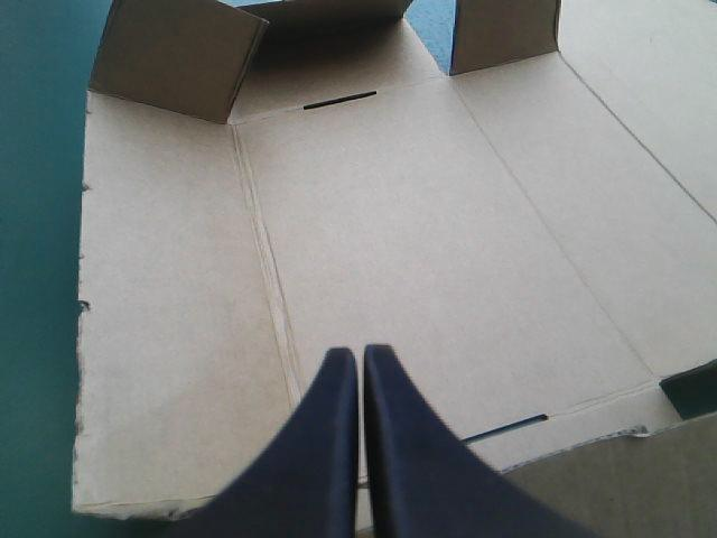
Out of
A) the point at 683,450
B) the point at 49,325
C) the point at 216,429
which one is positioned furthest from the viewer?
the point at 49,325

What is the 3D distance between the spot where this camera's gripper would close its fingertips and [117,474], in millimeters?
150

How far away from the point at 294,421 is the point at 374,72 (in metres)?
0.419

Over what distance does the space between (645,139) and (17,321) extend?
430 mm

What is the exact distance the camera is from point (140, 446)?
0.232 meters

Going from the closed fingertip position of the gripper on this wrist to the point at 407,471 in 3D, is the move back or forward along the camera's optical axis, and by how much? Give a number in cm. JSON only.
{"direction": "back", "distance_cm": 4.8}

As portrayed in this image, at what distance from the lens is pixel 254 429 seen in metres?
0.267

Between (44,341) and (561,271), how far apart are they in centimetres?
30.4

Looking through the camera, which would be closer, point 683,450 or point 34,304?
point 683,450

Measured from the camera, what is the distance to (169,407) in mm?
251

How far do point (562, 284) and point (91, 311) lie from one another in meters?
0.255

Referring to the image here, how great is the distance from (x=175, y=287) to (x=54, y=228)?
13.0 cm

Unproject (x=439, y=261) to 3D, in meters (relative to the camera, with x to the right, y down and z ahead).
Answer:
(0.053, 0.013, 0.342)

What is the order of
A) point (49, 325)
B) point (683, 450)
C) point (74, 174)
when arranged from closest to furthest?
point (683, 450)
point (49, 325)
point (74, 174)

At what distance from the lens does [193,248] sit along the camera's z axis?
33.5 cm

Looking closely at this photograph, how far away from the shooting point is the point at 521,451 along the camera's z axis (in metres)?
0.269

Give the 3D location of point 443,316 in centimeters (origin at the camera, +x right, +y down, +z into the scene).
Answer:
(5.1, 4.3, 31.7)

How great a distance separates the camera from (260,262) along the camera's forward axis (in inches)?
13.72

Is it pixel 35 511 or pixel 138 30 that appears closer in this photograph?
pixel 35 511

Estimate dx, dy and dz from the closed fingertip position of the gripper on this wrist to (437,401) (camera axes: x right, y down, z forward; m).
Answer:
(0.041, 0.051, 0.166)

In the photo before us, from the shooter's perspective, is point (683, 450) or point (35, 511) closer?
point (683, 450)

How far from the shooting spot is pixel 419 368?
298 millimetres

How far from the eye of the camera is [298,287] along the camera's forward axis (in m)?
0.335

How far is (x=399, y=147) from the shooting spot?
1.341ft

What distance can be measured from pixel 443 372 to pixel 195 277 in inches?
5.87

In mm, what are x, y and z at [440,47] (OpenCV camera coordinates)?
(75, -169, 484)

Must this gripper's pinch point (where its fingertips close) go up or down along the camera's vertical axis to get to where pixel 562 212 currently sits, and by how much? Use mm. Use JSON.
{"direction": "up", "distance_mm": 50}
